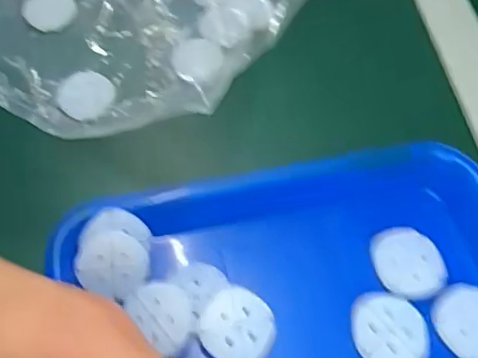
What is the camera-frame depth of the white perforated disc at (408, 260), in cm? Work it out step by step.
Edges: (372, 264), (445, 264)
Actual span parallel to the image plane: about 3.9 cm
Span in the image = 445 - 372 = 73 px
Focal length: about 570 px
Depth = focal length * actual span / span in the image = 570 * 3.9 / 73 = 30.5 cm
